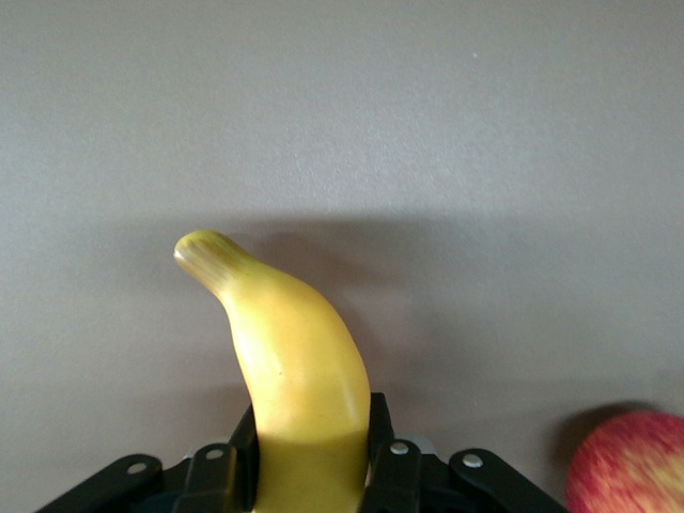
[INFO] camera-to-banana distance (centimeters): 12
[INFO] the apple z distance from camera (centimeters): 14
